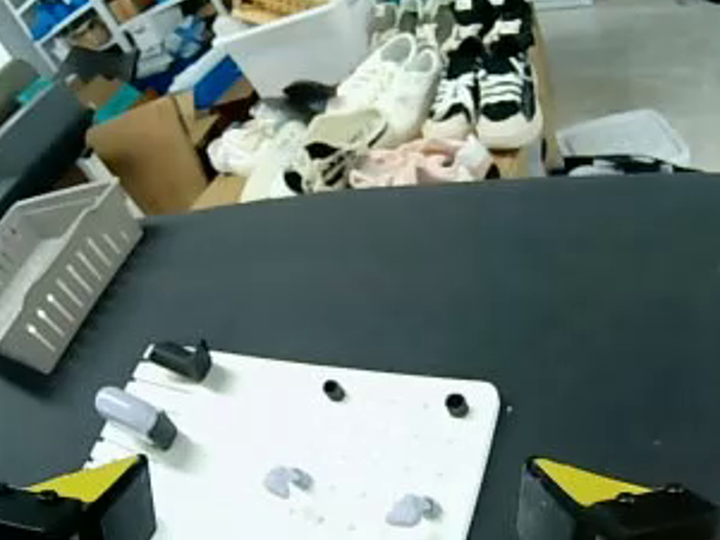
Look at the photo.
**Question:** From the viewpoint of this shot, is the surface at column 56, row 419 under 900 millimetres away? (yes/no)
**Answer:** Yes.

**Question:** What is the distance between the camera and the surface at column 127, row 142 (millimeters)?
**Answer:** About 1597 millimetres.

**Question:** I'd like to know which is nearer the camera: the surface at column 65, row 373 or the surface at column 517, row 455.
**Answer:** The surface at column 517, row 455.

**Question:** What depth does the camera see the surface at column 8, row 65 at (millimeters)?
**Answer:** About 2921 millimetres.

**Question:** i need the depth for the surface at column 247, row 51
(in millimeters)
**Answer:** About 1213 millimetres.

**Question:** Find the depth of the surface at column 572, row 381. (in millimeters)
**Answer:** About 266 millimetres.

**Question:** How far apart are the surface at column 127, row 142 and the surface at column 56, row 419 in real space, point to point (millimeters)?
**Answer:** About 1423 millimetres.

